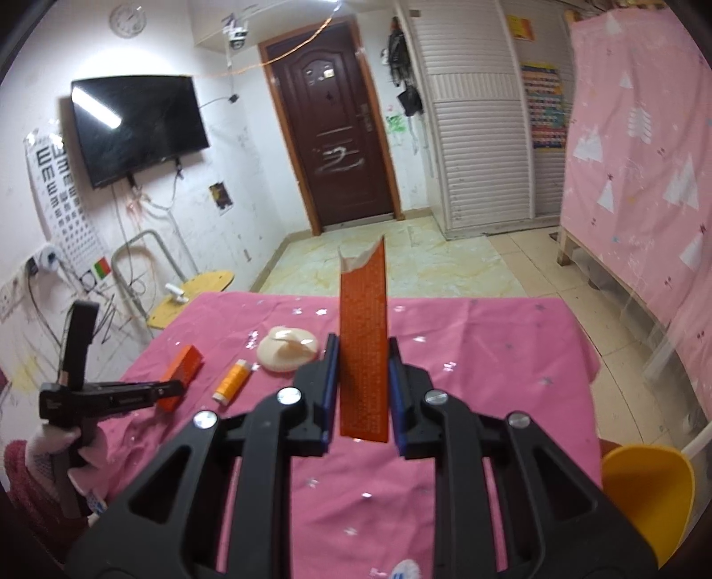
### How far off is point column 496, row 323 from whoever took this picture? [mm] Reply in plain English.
From the lens, point column 496, row 323 is about 252 mm away.

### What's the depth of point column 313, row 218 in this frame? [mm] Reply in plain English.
Seen from the camera, point column 313, row 218 lies at a depth of 2631 mm.

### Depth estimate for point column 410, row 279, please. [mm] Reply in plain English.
Along the camera's viewing axis, point column 410, row 279 is 1716 mm out.

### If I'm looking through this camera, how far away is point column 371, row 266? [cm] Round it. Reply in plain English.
Along the camera's viewing axis, point column 371, row 266 is 12 cm out.

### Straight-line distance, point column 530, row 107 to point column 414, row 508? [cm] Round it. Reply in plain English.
The estimated distance from point column 414, row 508 to point column 530, row 107 is 226 cm.

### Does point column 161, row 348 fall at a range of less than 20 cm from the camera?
nope

